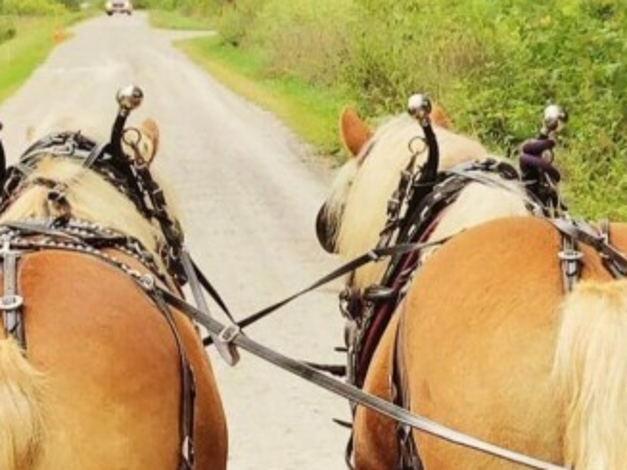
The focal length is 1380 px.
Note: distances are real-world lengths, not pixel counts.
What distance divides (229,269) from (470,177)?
4.39 meters

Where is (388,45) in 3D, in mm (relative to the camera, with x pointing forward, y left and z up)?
(10835, -591, 1483)

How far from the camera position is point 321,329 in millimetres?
6889

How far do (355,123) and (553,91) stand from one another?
5.28m

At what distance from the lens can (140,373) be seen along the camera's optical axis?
232cm

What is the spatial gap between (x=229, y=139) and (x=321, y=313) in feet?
9.35

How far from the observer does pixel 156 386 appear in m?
2.33

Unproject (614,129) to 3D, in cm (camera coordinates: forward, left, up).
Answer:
(859, -189, 66)

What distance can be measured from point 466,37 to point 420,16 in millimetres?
565

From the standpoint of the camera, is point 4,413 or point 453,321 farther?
point 453,321

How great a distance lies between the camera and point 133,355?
2327mm

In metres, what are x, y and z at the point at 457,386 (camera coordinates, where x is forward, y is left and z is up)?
(2.43, -0.25, -0.27)

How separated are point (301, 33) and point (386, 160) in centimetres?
750

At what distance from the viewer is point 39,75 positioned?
6794 mm

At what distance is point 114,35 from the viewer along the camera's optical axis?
29.3 feet

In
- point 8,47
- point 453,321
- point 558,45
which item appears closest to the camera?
point 453,321

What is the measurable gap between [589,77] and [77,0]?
331 cm

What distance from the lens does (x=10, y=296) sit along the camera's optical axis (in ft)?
7.57

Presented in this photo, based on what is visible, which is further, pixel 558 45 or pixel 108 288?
pixel 558 45

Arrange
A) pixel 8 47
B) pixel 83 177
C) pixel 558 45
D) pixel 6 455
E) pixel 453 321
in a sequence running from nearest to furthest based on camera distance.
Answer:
pixel 6 455, pixel 453 321, pixel 83 177, pixel 8 47, pixel 558 45

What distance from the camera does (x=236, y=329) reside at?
2.87 metres

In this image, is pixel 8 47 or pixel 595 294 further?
pixel 8 47

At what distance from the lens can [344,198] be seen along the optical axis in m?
4.18
